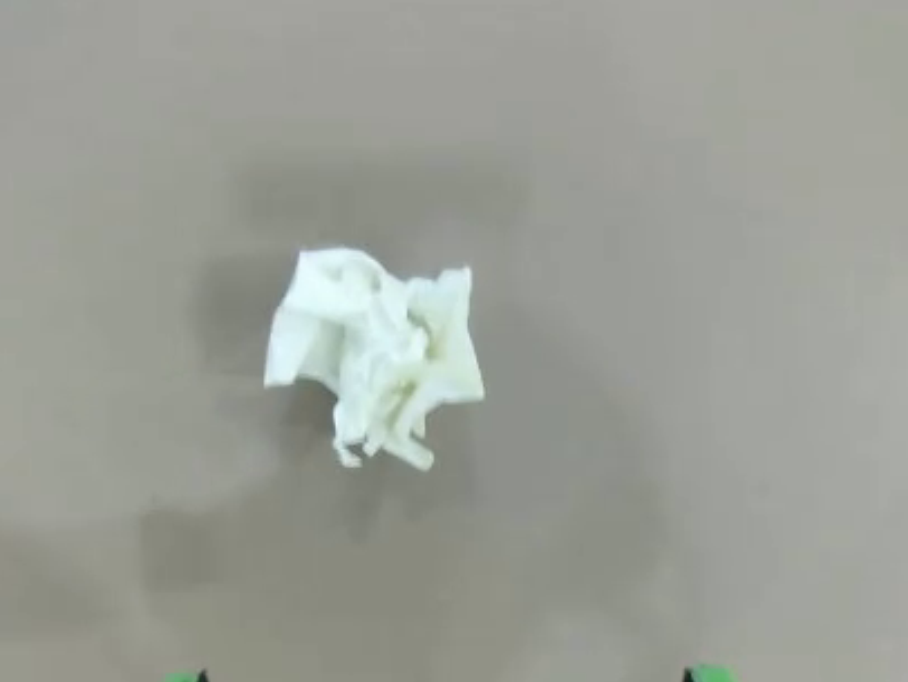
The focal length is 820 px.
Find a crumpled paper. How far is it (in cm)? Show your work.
Location: (376, 352)
Endpoints: (267, 352), (479, 365)
Size in the image = sqrt((479 - 267)^2 + (365 - 352)^2) = 212 px
Actual size: about 5.7 cm
Depth = focal length * actual size / size in the image = 820 * 5.7 / 212 = 22.0 cm
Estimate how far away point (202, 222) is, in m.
0.217
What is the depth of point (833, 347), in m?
0.250
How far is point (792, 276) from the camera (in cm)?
24.4
